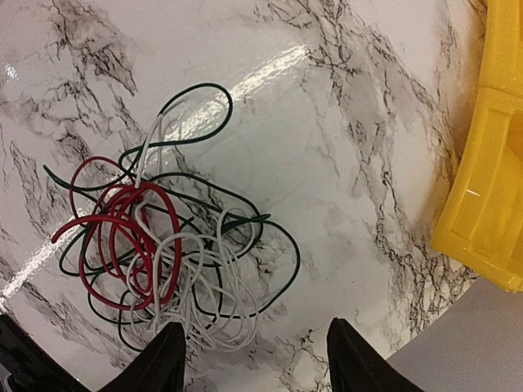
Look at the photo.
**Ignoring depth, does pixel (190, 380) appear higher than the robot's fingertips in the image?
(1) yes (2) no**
(2) no

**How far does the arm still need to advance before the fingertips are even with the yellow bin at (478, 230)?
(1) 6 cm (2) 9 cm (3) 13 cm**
(1) 6 cm

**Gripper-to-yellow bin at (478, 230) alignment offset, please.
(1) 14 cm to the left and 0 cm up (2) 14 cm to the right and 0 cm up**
(2) 14 cm to the right and 0 cm up

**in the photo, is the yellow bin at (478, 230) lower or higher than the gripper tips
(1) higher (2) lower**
(1) higher

